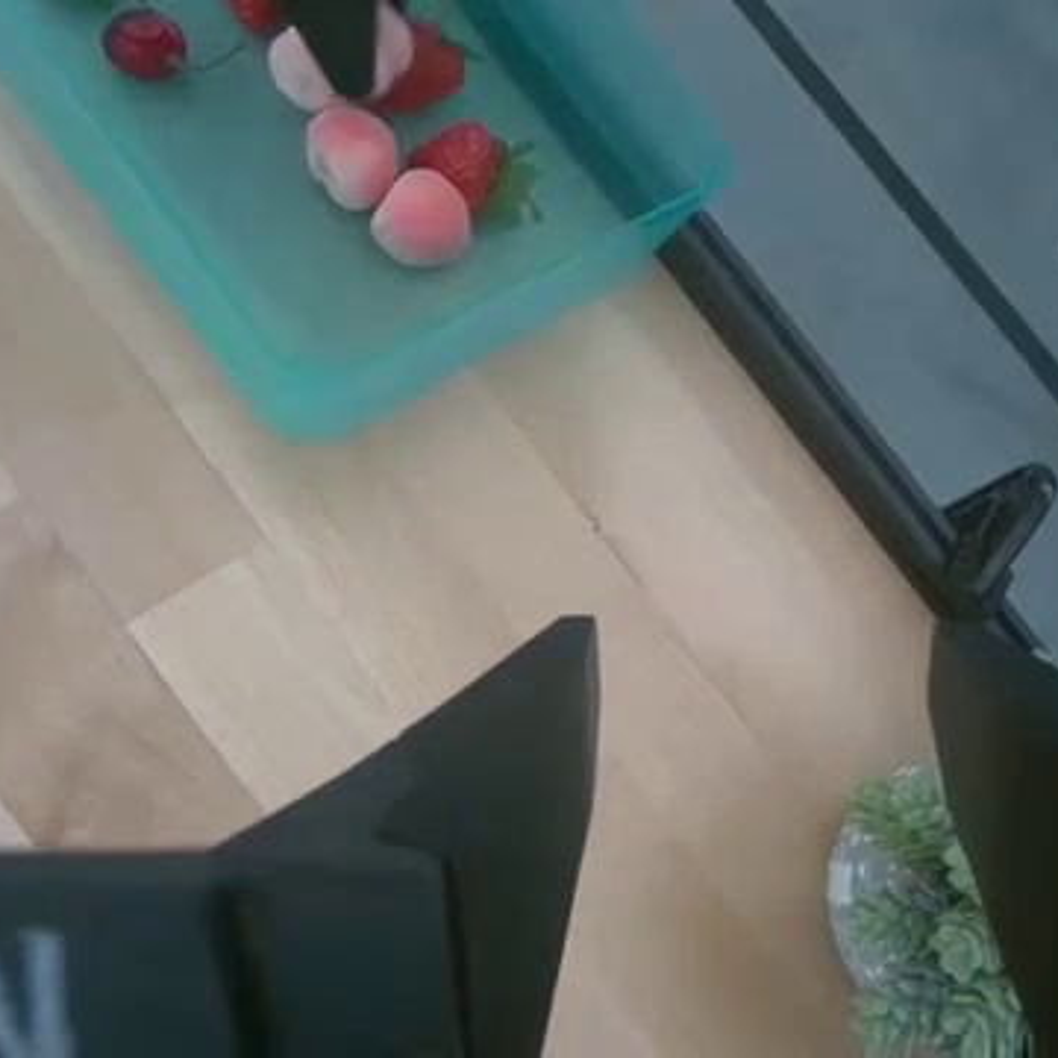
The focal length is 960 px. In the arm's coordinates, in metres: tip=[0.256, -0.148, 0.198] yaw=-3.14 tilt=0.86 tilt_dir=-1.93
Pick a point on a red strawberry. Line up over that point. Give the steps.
Red strawberry: at (430, 83)
Where the gripper would land: (440, 857)
Offset right in the image ≈ -0.039 m
Offset up in the image ≈ 0.273 m
Image right, in the arm's axes = (cos(yaw), sin(yaw)) = (cos(-3.14), sin(-3.14)) = (-1.000, -0.002)
Image up, in the arm's axes = (-sin(yaw), cos(yaw)) = (0.002, -1.000)
Move = offset right × image right + offset up × image up = -0.039 × (-1.000, -0.002) + 0.273 × (0.002, -1.000) = (0.040, -0.273) m
New position = tip + move = (0.256, -0.148) + (0.040, -0.273) = (0.296, -0.421) m
Distance to move = √(0.040² + (-0.273)²) = 0.276 m
Lined up before the move (within 0.02 m)? 0.276 ≥ 0.02, so no
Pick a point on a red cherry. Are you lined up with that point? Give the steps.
Red cherry: at (142, 57)
Where the gripper would land: (440, 857)
Offset right in the image ≈ -0.133 m
Offset up in the image ≈ 0.249 m
Image right, in the arm's axes = (cos(yaw), sin(yaw)) = (cos(-3.14), sin(-3.14)) = (-1.000, -0.002)
Image up, in the arm's axes = (-sin(yaw), cos(yaw)) = (0.002, -1.000)
Move = offset right × image right + offset up × image up = -0.133 × (-1.000, -0.002) + 0.249 × (0.002, -1.000) = (0.133, -0.249) m
New position = tip + move = (0.256, -0.148) + (0.133, -0.249) = (0.389, -0.397) m
Distance to move = √(0.133² + (-0.249)²) = 0.282 m
Lined up (within 0.02 m)? 0.282 ≥ 0.02, so no
